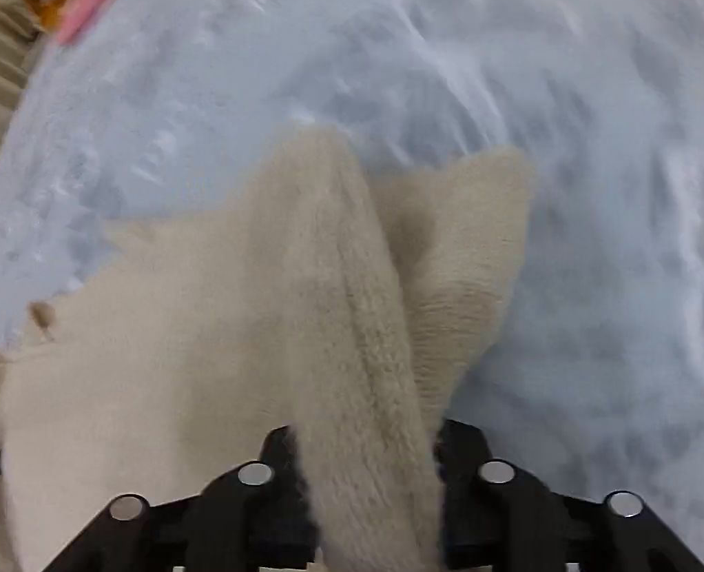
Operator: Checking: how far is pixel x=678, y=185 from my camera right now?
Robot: 4.4 inches
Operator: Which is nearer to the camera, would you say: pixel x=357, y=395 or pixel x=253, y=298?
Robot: Pixel x=357, y=395
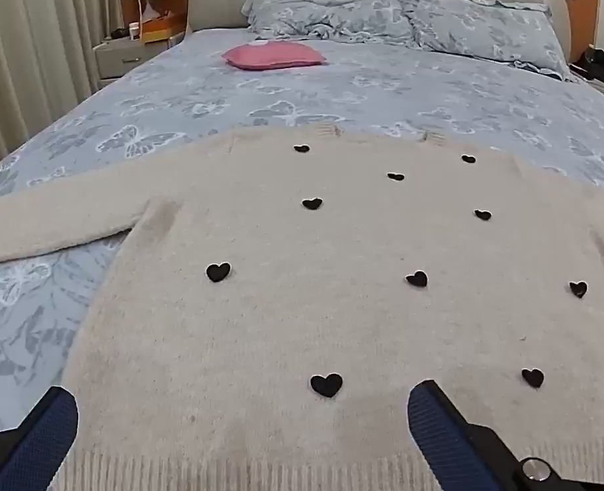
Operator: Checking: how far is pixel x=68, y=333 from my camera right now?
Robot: 10.7 inches
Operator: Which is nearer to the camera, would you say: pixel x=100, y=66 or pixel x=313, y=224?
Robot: Pixel x=313, y=224
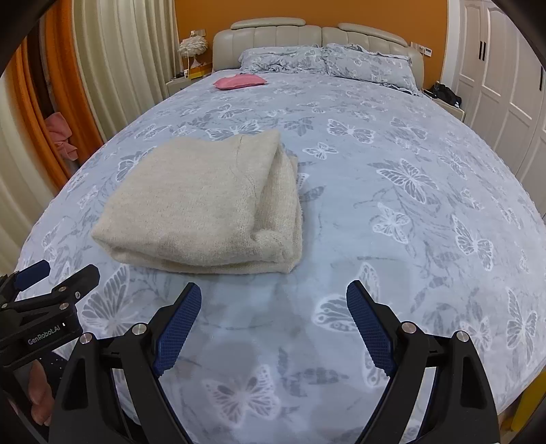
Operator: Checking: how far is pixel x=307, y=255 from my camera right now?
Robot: 9.8 inches
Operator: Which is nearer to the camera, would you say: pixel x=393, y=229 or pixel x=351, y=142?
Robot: Pixel x=393, y=229
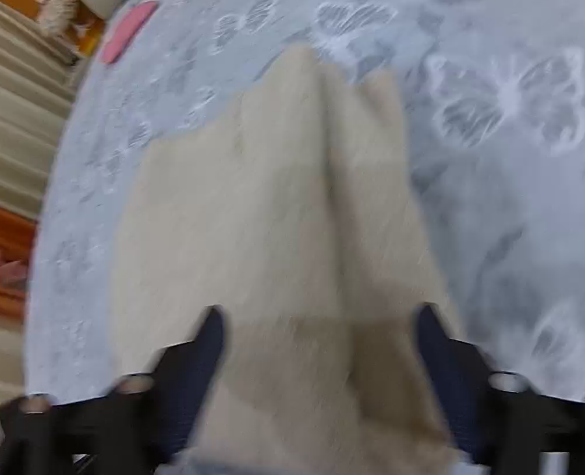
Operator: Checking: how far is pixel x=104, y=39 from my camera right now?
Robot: 51.2 inches
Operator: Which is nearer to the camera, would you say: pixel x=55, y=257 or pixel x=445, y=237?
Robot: Pixel x=445, y=237
